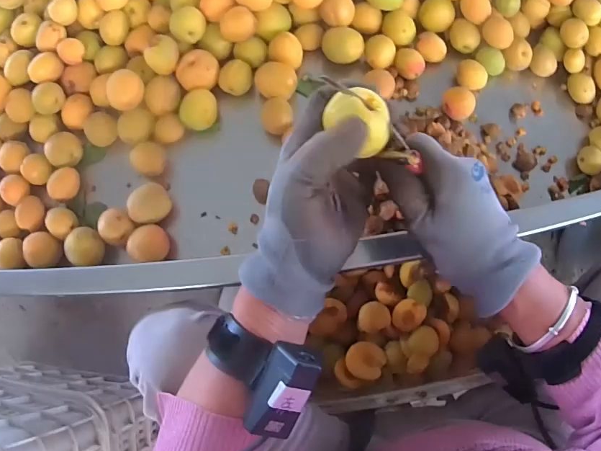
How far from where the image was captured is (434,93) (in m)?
0.50

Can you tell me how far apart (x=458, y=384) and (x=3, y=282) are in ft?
1.88

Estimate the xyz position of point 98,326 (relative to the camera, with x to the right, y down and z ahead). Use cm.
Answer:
(-42.7, 23.0, 86.7)

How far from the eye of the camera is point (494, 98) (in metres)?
0.50

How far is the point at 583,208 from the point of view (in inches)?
16.16

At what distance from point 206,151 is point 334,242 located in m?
0.24

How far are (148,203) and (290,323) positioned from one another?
207mm

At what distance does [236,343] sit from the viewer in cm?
29.4

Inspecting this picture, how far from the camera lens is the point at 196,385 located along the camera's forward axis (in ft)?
1.03

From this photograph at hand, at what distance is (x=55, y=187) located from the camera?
0.43m

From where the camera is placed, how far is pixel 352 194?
1.013 ft

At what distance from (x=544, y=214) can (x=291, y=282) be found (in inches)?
11.34

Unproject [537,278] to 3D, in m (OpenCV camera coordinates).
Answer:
(0.175, 0.045, 0.293)

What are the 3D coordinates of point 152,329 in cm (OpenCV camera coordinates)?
(-12.7, 9.4, 36.4)

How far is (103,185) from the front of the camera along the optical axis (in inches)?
18.21

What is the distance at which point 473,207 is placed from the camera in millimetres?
289
